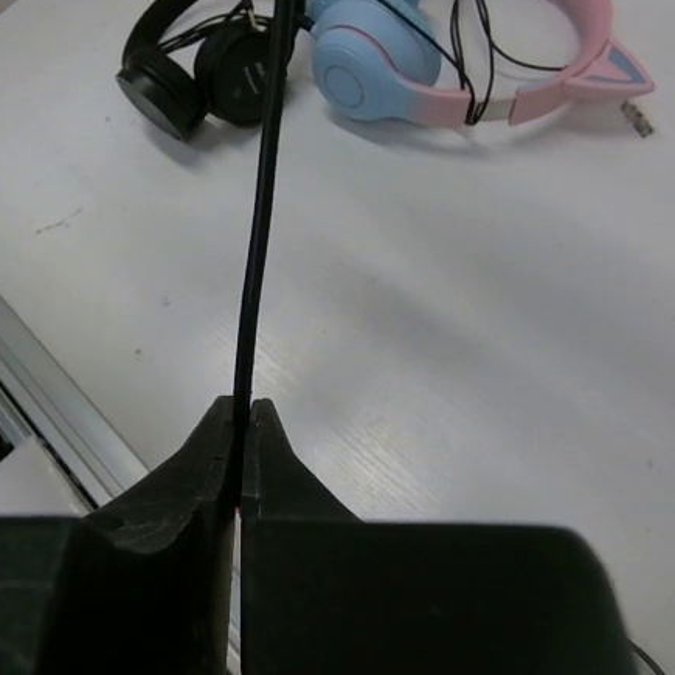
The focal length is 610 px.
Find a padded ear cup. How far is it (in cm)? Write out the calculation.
Position in the image: (366, 45)
Opposite edges: (337, 106), (402, 21)
Apparent size = sqrt((402 - 337)^2 + (106 - 21)^2) = 107 px
Physical size: about 6.8 cm
Depth = focal length * physical size / apparent size = 610 * 6.8 / 107 = 38.8 cm
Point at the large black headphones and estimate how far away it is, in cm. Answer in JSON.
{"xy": [173, 100], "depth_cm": 42.8}
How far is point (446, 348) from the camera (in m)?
0.366
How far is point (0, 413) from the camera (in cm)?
41.6
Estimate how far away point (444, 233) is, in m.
0.397
